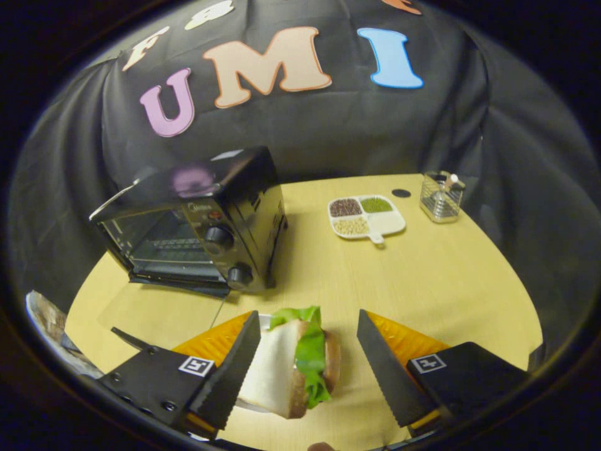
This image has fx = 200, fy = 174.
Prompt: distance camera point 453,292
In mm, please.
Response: Maybe 222 mm.

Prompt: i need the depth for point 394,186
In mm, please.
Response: I'd say 486 mm.

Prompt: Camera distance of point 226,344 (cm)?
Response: Close to 8.9 cm.

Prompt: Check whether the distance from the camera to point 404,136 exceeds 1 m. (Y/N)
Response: N

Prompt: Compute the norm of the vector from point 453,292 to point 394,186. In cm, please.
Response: It's about 34.9 cm.

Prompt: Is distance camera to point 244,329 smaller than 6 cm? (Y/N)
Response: N

